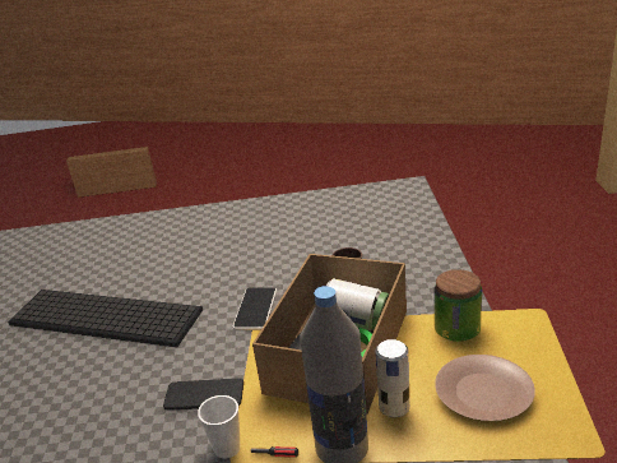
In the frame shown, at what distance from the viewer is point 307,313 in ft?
4.634

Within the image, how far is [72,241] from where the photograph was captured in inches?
71.57

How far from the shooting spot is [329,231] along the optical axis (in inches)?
67.67

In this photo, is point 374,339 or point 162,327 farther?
point 162,327

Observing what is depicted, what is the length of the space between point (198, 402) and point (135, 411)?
0.121m

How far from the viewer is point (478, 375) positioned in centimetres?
120.8

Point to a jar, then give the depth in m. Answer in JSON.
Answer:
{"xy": [360, 302], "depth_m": 1.305}

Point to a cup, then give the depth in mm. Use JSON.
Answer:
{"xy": [222, 433], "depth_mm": 1059}

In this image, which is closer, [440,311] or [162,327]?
[440,311]

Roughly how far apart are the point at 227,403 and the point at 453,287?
0.467 meters

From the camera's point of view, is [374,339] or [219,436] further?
[374,339]

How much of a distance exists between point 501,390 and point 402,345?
0.212 m

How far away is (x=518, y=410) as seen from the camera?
1114 millimetres

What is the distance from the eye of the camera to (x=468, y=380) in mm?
1199

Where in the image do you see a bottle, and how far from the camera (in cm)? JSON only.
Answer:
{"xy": [334, 382], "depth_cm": 97.2}

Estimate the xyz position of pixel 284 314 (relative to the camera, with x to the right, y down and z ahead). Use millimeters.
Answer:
(-45, 160, 1288)

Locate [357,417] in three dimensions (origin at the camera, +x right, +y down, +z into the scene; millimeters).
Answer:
(75, 285, 1023)

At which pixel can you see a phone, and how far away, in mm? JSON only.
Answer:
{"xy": [255, 309], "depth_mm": 1442}

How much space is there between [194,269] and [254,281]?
0.169 metres

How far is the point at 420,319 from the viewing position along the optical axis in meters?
1.370

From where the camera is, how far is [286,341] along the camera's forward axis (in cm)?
130.7
